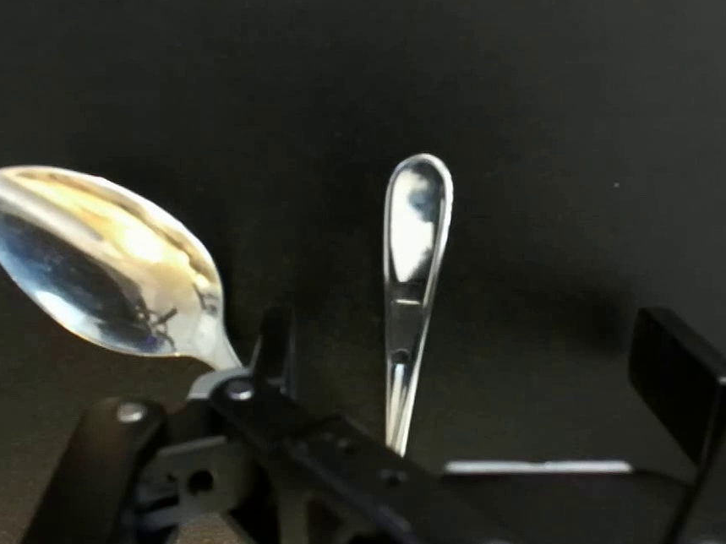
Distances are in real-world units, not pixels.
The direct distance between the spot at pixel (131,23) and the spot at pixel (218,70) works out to 24 mm.
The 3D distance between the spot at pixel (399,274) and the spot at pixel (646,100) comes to 76 mm.
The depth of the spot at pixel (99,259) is 141 mm.
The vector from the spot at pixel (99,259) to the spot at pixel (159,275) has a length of 14 mm.
